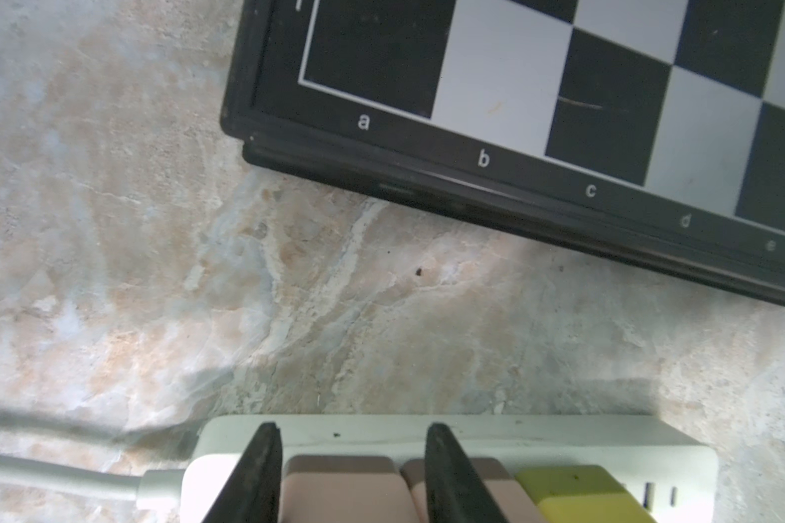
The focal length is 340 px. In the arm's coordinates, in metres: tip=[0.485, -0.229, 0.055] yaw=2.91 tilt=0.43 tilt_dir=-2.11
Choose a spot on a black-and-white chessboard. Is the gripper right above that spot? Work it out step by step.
Black-and-white chessboard: at (550, 51)
Going straight down, the gripper lands at: (335, 373)
Offset right in the image ~ 0.062 m
Offset up in the image ~ 0.106 m
Image right, in the arm's axes = (cos(yaw), sin(yaw)) = (cos(2.91), sin(2.91)) = (-0.973, 0.230)
Image up, in the arm's axes = (-sin(yaw), cos(yaw)) = (-0.230, -0.973)
Move = offset right * image right + offset up * image up = 0.062 * (-0.973, 0.230) + 0.106 * (-0.230, -0.973) = (-0.085, -0.089) m
Target = tip + move = (0.485, -0.229) + (-0.085, -0.089) = (0.400, -0.318) m
Distance to move = sqrt((-0.085)**2 + (-0.089)**2) = 0.123 m
Lined up (within 0.02 m)? 0.123 >= 0.02, so no
